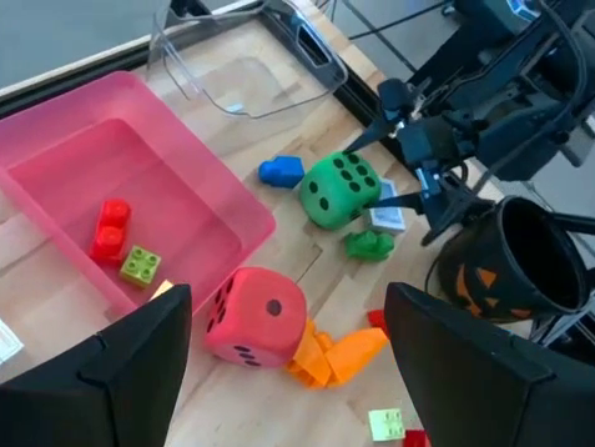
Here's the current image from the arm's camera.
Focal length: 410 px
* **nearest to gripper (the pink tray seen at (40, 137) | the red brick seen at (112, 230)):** the red brick
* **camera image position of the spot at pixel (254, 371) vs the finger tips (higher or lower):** lower
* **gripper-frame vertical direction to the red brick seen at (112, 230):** down
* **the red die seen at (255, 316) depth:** 38 centimeters
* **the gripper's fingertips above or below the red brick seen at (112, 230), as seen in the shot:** below
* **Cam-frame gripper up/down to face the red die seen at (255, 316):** down
